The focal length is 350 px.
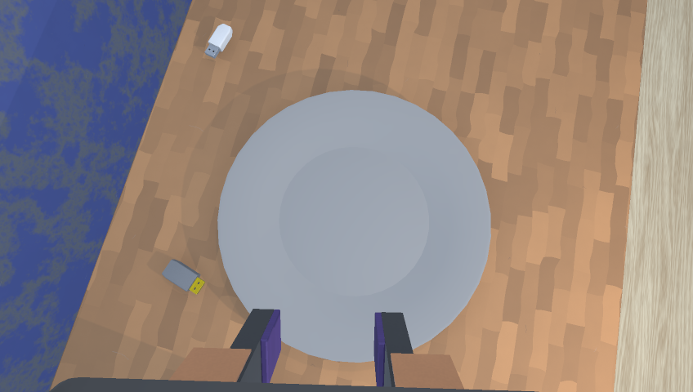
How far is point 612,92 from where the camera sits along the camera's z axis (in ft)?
1.291

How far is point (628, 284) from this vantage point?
3.198ft

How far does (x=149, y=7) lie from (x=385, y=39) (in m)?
0.588

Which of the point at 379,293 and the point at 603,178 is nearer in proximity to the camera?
the point at 379,293

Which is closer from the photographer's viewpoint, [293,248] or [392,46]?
[293,248]

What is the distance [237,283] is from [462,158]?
0.841 feet

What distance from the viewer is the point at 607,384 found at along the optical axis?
337 mm

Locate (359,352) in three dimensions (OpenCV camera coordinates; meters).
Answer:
(0.012, 0.145, 0.321)

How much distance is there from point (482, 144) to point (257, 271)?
27.4 centimetres

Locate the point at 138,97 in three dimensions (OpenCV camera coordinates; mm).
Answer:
(-448, -212, 746)

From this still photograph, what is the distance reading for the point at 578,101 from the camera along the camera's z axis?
391 mm

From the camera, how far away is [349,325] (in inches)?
13.09

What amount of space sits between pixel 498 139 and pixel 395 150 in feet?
0.381

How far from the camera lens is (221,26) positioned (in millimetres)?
392

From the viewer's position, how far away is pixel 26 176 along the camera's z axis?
1.769 ft

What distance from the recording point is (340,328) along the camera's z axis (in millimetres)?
331

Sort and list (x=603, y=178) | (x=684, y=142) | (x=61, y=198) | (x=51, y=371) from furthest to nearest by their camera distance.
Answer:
(x=684, y=142) > (x=51, y=371) > (x=61, y=198) > (x=603, y=178)
